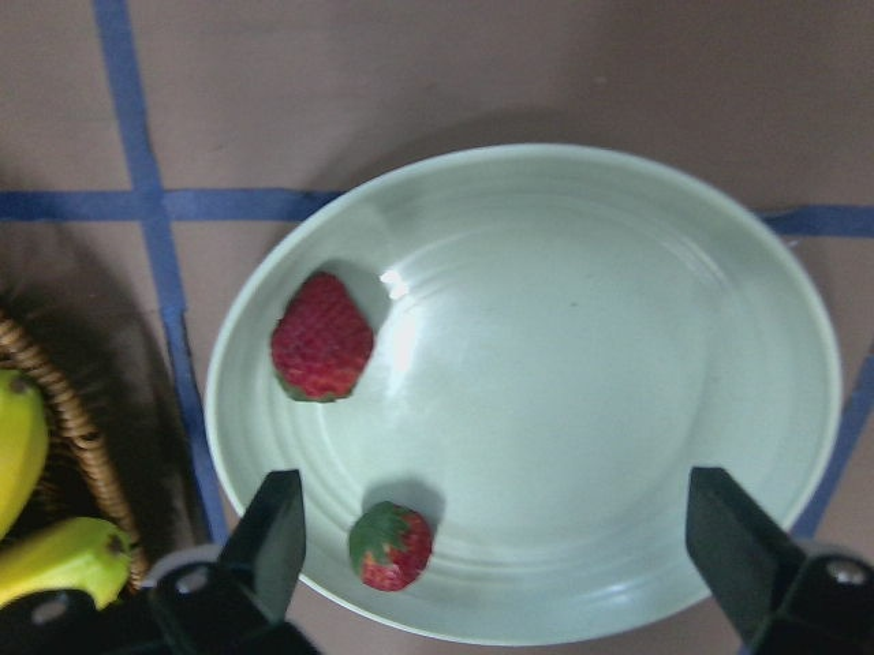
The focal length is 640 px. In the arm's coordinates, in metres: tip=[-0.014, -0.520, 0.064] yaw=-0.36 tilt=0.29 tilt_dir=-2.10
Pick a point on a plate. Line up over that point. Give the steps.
Plate: at (598, 330)
Spot straight below the gripper: (494, 357)
Error right in the picture ≈ 0.033 m
Error up in the picture ≈ 0.011 m
Picture right, in the arm's axes = (cos(yaw), sin(yaw)) = (cos(-0.36), sin(-0.36)) = (0.936, -0.352)
Picture up, in the arm's axes = (-sin(yaw), cos(yaw)) = (0.352, 0.936)
Move = error right × picture right + error up × picture up = 0.033 × (0.936, -0.352) + 0.011 × (0.352, 0.936) = (0.035, -0.001) m
Target = tip + move = (-0.014, -0.520) + (0.035, -0.001) = (0.021, -0.521) m
Distance to move = √(0.035² + (-0.001)²) = 0.035 m
Lined up before moving (within 0.02 m)? 0.035 ≥ 0.02, so no
